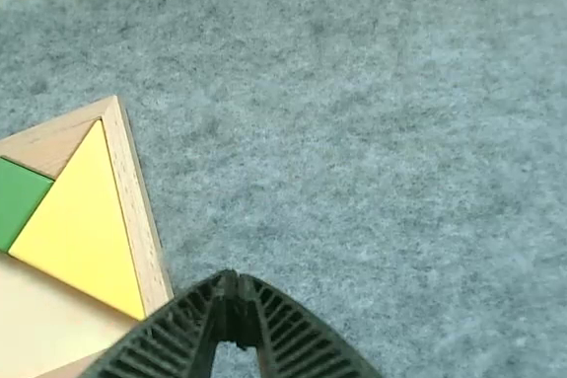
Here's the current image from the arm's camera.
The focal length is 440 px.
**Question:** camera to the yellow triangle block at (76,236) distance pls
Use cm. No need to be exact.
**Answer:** 18 centimeters

